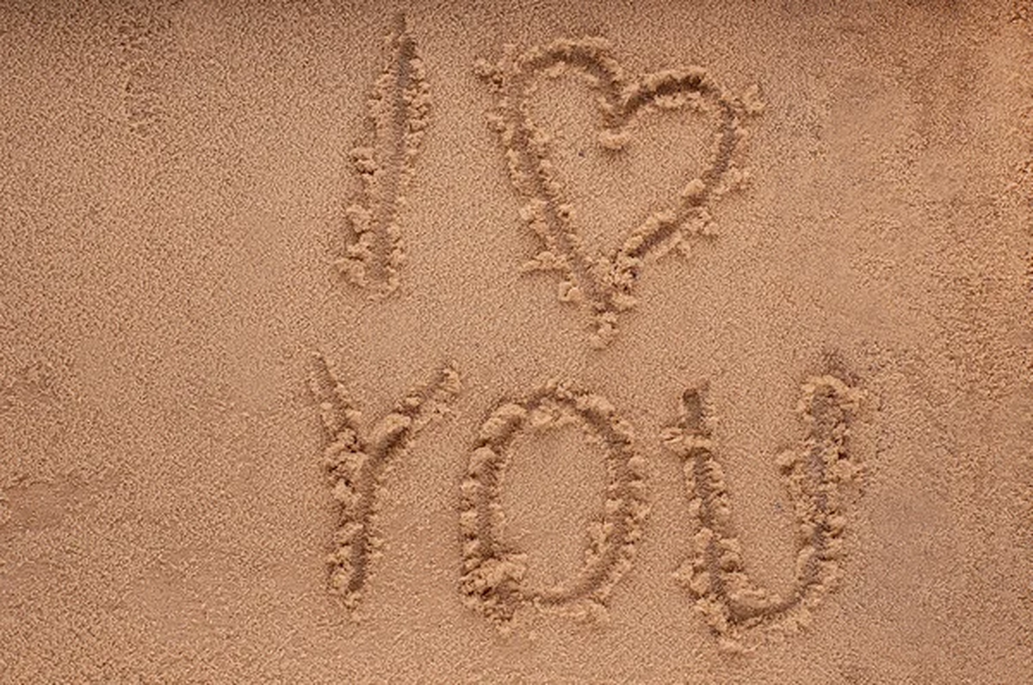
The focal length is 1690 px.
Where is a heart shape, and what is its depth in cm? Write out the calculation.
Pixel: (615, 135)
Endpoints: (591, 38), (612, 338)
Span in the image = sqrt((612 - 591)^2 + (338 - 38)^2) = 301 px
True span: about 21.2 cm
Depth = focal length * true span / span in the image = 1690 * 21.2 / 301 = 119.0 cm
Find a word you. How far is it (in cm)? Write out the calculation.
Pixel: (620, 499)
Endpoints: (331, 479), (842, 520)
Span in the image = sqrt((842 - 331)^2 + (520 - 479)^2) = 513 px
True span: about 35.6 cm
Depth = focal length * true span / span in the image = 1690 * 35.6 / 513 = 117.3 cm
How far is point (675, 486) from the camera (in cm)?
117.4
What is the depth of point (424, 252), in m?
1.186
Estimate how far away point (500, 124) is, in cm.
119.4
